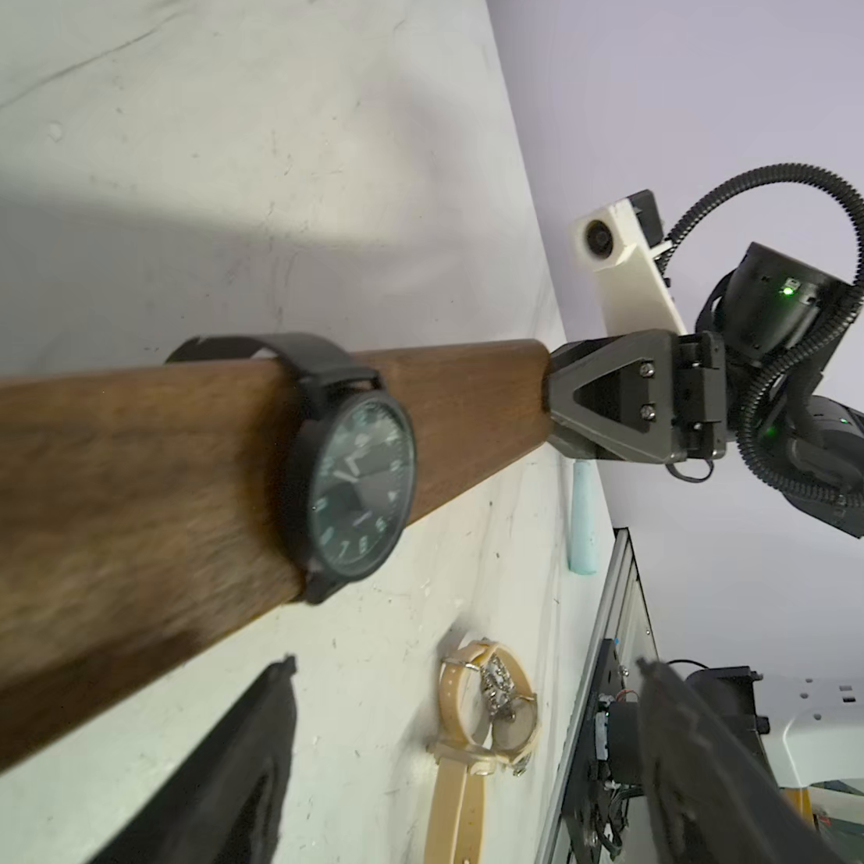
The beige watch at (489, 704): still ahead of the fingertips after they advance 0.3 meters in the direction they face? no
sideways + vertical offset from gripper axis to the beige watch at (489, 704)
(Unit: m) right: 0.010 meters / down: 0.226 meters
